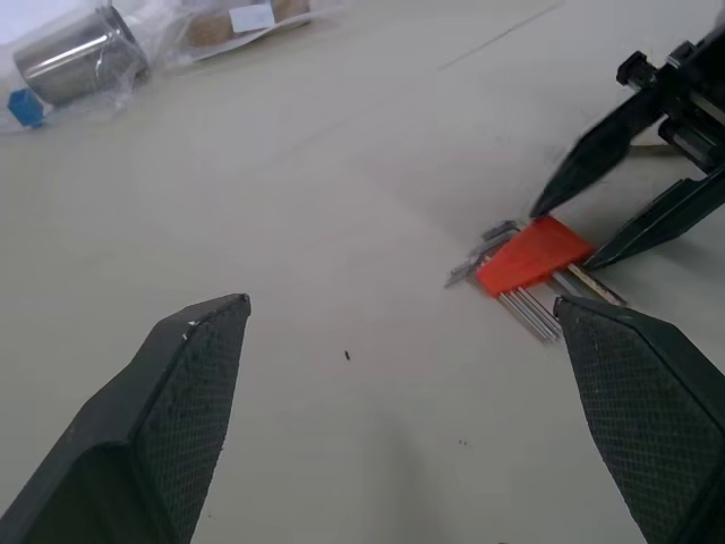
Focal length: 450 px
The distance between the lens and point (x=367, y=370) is 17.3 centimeters.
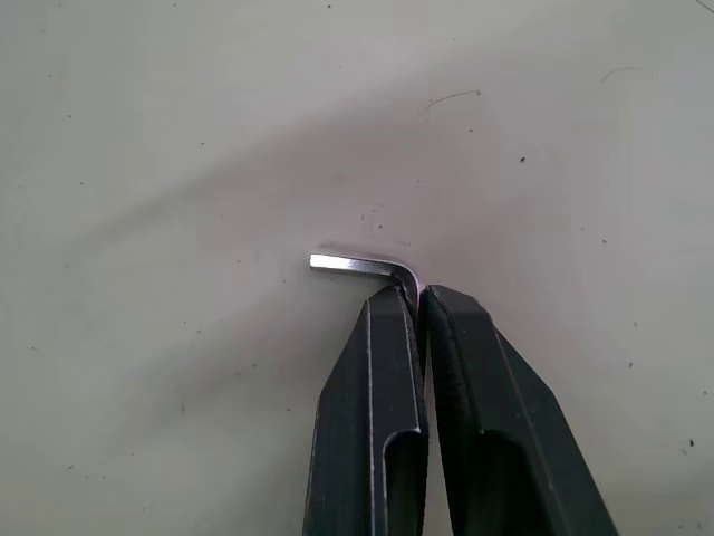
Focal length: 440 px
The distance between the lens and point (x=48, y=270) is 10.4 centimeters.
